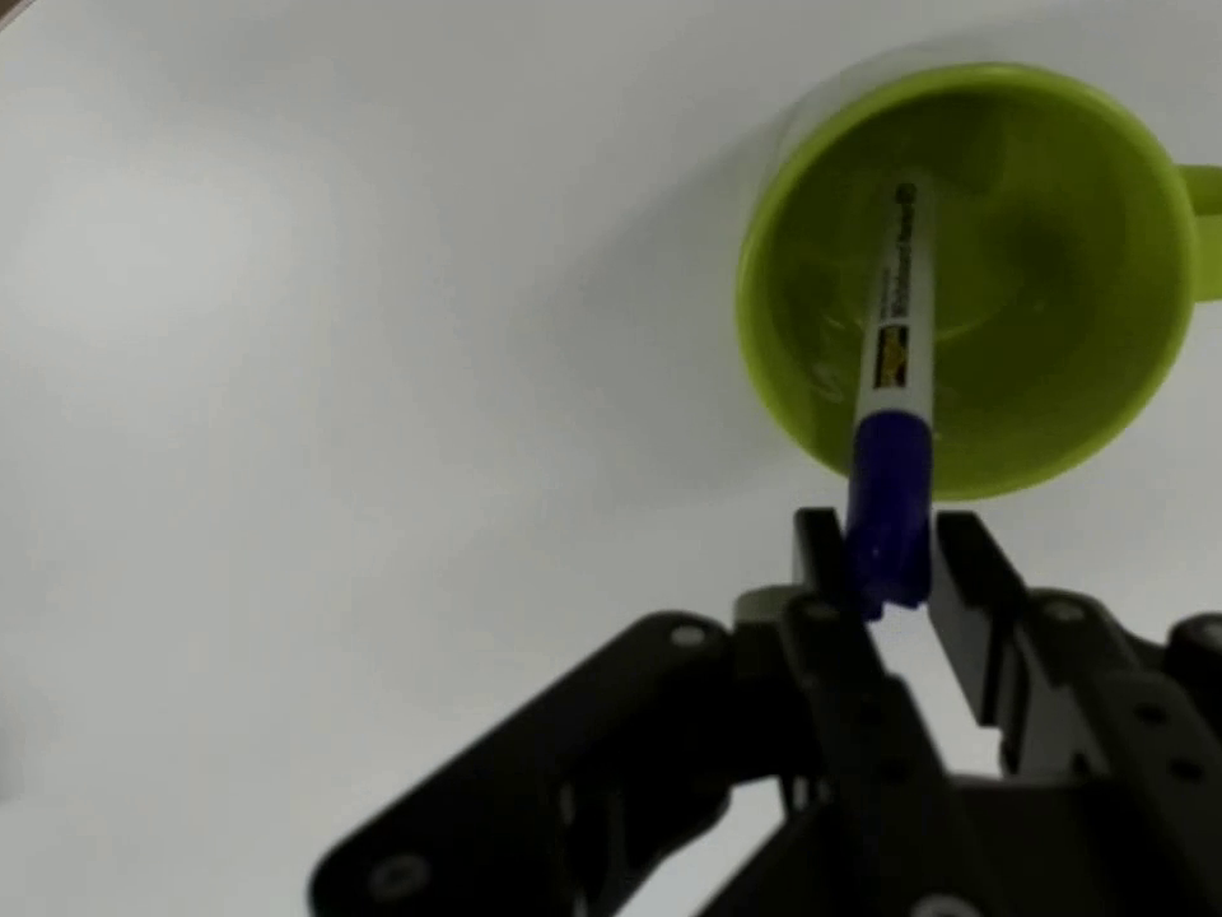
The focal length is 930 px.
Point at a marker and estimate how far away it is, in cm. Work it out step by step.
Location: (890, 469)
Opposite edges: (859, 395), (932, 397)
Apparent size = √((932 - 859)² + (397 - 395)²) = 73 px
Physical size ≈ 1.4 cm
Depth = focal length · physical size / apparent size = 930 · 1.4 / 73 = 17.8 cm
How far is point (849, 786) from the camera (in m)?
0.09
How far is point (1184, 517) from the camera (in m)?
0.30
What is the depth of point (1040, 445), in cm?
20.8
